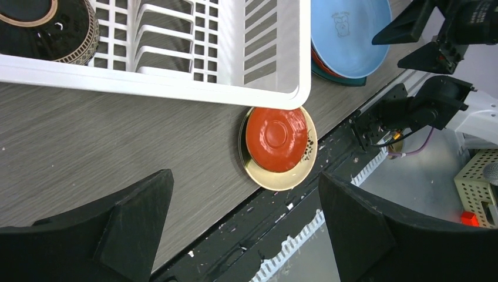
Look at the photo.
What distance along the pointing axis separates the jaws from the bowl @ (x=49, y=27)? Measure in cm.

about 14.7 centimetres

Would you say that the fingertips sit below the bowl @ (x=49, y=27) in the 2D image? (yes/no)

yes

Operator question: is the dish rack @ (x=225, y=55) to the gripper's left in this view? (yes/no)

yes

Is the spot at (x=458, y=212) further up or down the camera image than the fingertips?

down

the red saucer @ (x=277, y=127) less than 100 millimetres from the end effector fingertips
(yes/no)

no

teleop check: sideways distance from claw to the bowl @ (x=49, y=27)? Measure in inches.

left 7.1 inches

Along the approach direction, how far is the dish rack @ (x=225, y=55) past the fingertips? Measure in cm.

about 25.6 centimetres

